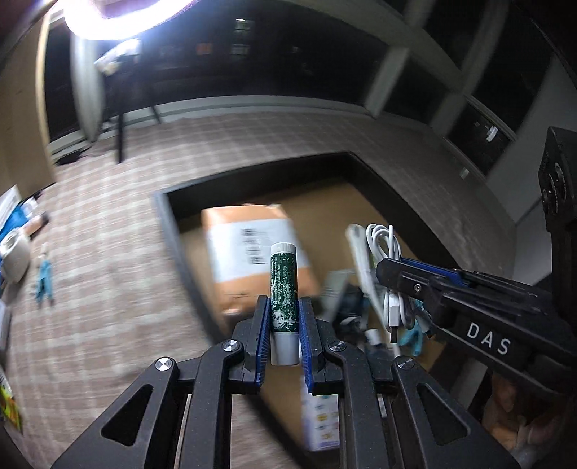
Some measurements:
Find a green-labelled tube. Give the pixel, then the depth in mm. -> [283, 299], 113 mm
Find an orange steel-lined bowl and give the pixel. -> I can't answer that: there isn't an orange steel-lined bowl in the photo.
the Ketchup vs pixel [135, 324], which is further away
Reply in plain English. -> I don't see the Ketchup anywhere in the frame.
